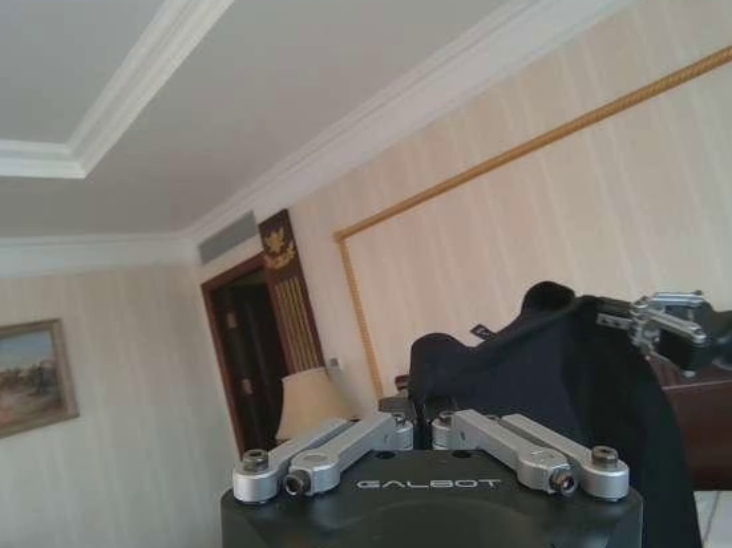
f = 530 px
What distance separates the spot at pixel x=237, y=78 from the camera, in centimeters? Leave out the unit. 206.4
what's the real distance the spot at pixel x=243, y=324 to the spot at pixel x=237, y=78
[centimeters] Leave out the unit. 213.5
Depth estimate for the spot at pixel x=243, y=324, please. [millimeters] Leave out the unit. 3834
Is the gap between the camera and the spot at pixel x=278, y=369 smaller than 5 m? yes
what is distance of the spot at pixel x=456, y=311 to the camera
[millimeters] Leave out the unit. 2310
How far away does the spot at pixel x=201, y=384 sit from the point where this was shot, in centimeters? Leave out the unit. 366.4
